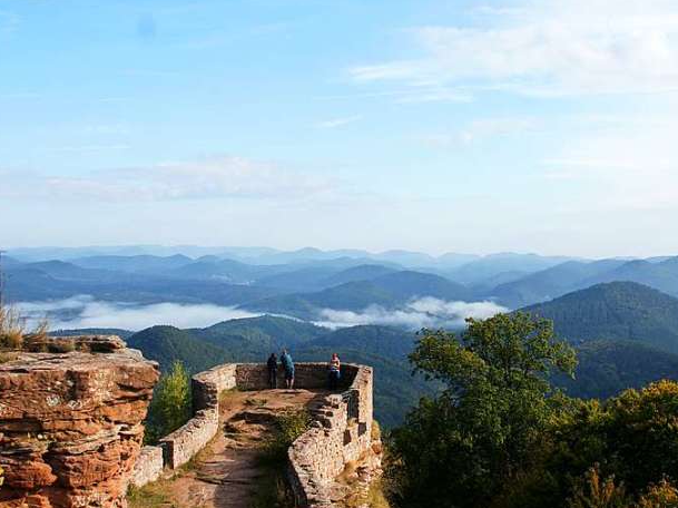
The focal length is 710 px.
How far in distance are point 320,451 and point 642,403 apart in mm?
8078

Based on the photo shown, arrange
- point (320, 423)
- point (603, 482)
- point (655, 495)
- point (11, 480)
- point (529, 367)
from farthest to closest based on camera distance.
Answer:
point (529, 367) → point (320, 423) → point (603, 482) → point (655, 495) → point (11, 480)

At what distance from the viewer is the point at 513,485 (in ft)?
57.1

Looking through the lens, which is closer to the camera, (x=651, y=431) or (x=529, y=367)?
(x=651, y=431)

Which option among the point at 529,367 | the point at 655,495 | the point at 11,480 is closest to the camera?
the point at 11,480

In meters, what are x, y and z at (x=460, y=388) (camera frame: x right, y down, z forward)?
(3.86, 4.28, 22.24)

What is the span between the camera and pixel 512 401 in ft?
70.2

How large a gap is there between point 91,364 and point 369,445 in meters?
16.7

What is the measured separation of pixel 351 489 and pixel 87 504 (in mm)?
11774

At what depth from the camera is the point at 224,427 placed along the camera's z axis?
20.9m

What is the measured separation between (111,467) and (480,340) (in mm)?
17294

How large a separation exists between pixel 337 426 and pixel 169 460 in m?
5.07

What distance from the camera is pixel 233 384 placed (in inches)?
1038

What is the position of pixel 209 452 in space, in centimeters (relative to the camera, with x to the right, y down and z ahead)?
(-329, 513, 1837)

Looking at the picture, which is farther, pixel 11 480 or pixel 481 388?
pixel 481 388

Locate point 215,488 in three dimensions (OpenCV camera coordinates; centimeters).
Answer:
(-269, 517, 1566)

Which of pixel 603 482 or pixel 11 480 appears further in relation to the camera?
pixel 603 482

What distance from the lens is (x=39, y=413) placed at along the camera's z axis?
282 inches

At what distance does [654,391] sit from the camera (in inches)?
690

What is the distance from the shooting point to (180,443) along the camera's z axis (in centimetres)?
1666

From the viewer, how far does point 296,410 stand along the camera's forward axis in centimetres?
2170

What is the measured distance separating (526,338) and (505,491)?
701cm

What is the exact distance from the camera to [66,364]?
25.0 feet
